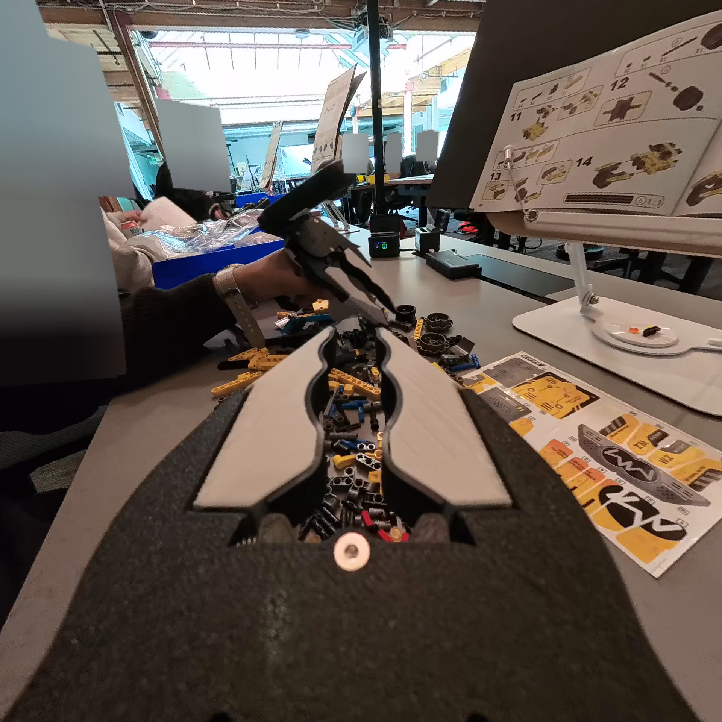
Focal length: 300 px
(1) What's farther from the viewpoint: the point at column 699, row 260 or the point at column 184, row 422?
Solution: the point at column 699, row 260
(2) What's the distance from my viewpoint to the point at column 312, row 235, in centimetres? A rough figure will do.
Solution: 35 cm
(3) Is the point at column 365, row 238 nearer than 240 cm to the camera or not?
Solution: yep
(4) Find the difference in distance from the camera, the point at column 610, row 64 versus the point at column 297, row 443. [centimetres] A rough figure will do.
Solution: 18 cm
